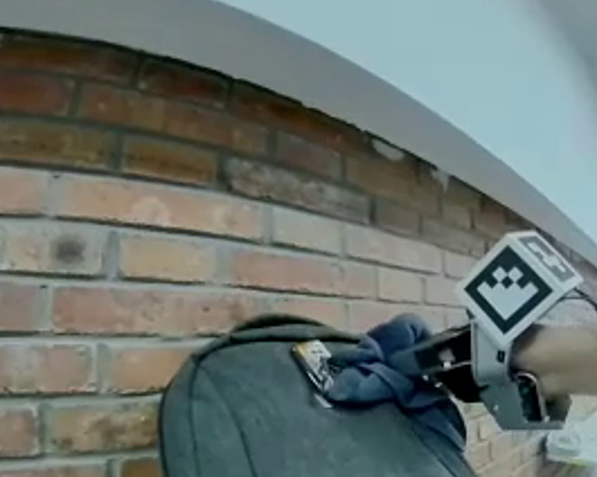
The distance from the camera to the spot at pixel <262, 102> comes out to 479 millimetres.
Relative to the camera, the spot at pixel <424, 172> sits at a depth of 640 millimetres.
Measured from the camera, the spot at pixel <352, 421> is 274 millimetres away.
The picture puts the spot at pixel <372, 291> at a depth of 501 millimetres.
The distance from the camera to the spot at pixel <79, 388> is 278 millimetres.
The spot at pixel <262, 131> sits 468 millimetres from the camera.
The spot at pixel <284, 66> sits 396 millimetres from the camera.
